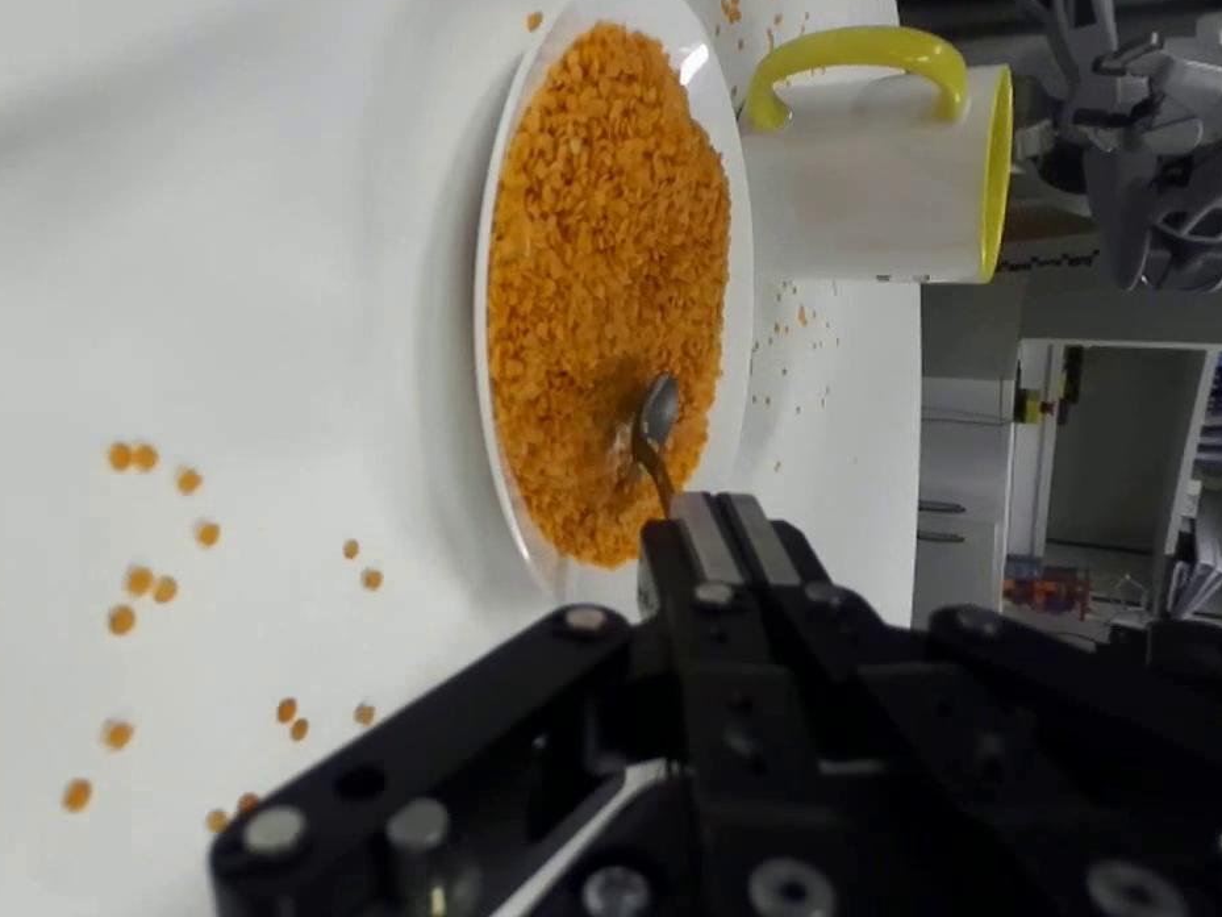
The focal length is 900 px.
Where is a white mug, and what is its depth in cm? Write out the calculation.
Position in the image: (876, 178)
Opposite edges: (874, 279), (878, 26)
Size in pixels = sqrt((878 - 874)^2 + (279 - 26)^2) = 253 px
Physical size ≈ 9.6 cm
Distance = focal length * physical size / size in pixels = 900 * 9.6 / 253 = 34.2 cm
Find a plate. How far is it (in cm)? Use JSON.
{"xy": [660, 20], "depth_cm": 26.4}
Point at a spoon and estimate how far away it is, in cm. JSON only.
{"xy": [660, 405], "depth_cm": 27.8}
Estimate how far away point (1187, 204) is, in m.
1.119
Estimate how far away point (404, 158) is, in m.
0.192
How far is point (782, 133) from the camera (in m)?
0.352
